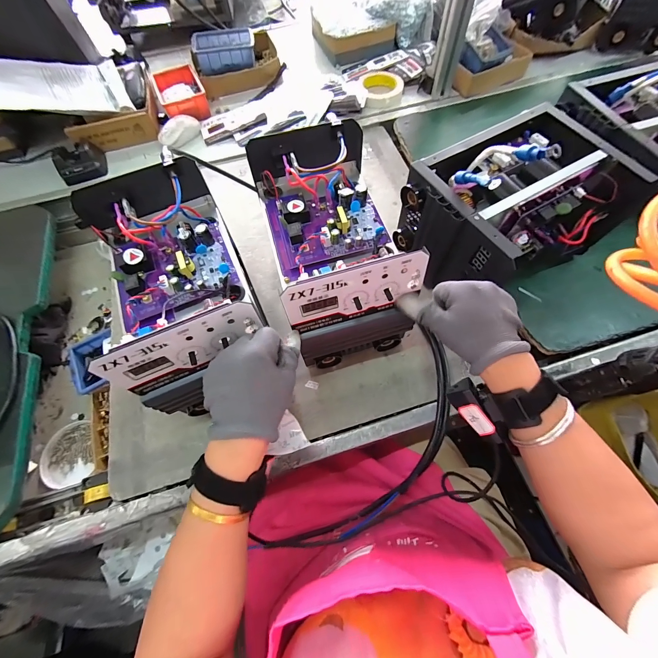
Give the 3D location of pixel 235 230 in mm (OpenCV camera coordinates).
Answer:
(-177, -187, 571)

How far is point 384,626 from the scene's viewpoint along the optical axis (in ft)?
0.735

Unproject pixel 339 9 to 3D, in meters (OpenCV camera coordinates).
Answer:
(0.027, -0.795, 0.752)

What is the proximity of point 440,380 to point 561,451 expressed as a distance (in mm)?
155

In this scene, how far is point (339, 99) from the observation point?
2.201 ft

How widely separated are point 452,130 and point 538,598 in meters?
0.853

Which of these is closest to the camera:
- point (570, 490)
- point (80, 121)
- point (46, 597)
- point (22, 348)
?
point (570, 490)

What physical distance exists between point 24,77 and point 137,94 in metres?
0.207

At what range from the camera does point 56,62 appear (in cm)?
67.8

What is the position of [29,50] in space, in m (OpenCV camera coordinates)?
(-0.645, -0.601, 0.651)

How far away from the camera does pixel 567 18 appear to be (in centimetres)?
68.4

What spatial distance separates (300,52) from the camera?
0.756m

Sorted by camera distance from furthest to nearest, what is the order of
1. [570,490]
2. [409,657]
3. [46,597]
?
[46,597] > [570,490] > [409,657]

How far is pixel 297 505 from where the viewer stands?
483mm

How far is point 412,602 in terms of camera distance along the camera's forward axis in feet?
0.785

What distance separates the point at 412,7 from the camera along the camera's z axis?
718 millimetres

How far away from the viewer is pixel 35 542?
14.19 inches

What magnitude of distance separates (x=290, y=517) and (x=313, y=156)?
529mm

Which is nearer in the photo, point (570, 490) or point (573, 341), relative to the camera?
point (570, 490)

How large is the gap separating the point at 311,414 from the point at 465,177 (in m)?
0.356

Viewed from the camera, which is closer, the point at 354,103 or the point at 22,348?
the point at 22,348

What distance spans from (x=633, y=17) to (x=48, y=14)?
49.35 inches
